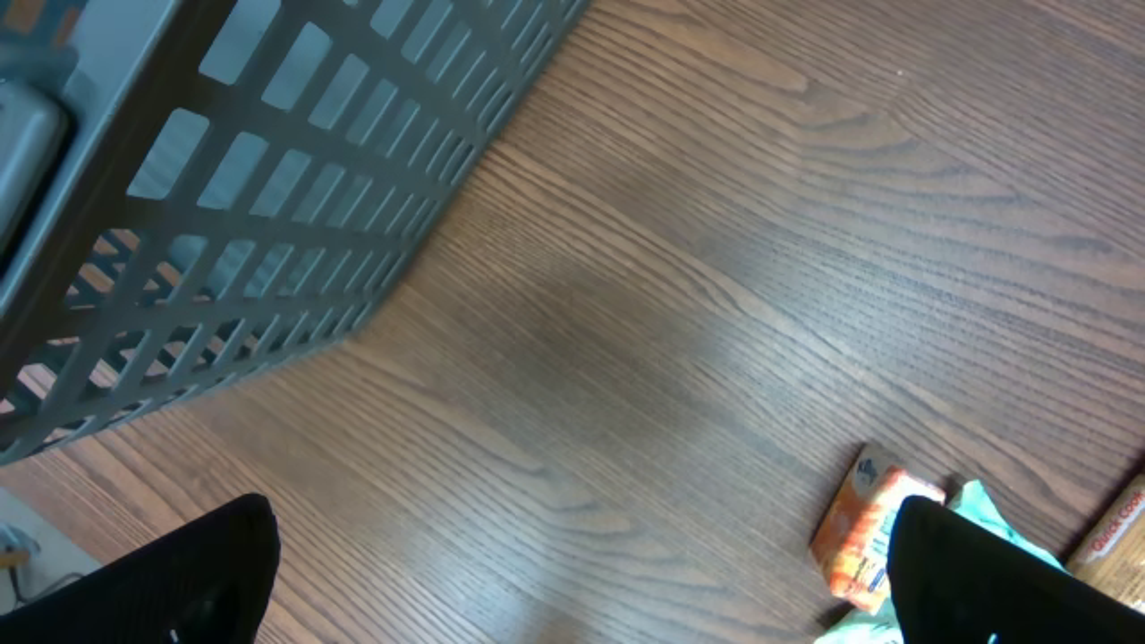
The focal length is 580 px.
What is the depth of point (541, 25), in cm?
30.9
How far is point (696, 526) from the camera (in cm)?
36.0
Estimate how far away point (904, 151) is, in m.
0.331
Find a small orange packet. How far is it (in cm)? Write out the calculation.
Position in the image: (852, 535)
Opposite edges: (833, 595), (904, 471)
Span in the image = √((904 − 833)² + (595 − 471)²) = 143 px
Actual span ≈ 7.4 cm
Depth = focal length × actual span ÷ span in the image = 580 × 7.4 ÷ 143 = 30.0 cm
